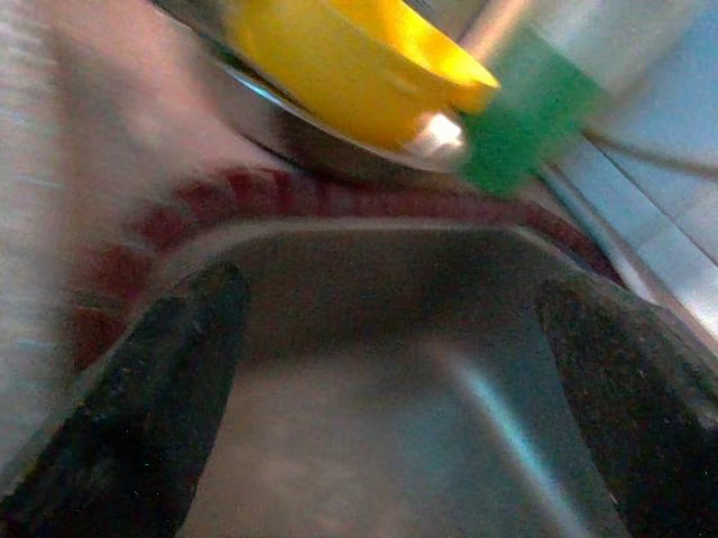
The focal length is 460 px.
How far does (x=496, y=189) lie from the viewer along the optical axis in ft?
0.92

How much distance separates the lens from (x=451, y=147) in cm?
21.0

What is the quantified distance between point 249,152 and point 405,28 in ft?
0.40

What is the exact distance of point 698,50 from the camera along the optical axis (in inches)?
13.16

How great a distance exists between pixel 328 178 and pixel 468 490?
250 millimetres

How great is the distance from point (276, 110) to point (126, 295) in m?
0.09

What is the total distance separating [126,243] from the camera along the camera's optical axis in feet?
0.39

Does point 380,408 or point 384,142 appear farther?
point 380,408

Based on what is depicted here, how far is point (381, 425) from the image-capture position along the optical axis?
0.32 m

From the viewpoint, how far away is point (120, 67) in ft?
0.55

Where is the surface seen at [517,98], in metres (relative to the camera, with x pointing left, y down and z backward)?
(-0.092, -0.092, -0.253)

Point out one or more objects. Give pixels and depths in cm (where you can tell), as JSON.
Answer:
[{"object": "yellow bowl", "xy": [349, 57], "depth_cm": 16.5}, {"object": "sink wall", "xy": [370, 315]}]

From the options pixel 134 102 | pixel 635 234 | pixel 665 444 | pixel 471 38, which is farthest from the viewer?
pixel 635 234

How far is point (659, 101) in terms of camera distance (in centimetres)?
35.4

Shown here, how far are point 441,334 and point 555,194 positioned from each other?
0.455 feet

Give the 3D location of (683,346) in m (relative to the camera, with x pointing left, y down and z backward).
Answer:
(-0.049, 0.013, -0.066)

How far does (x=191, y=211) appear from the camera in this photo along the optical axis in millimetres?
142

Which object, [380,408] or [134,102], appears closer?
[134,102]
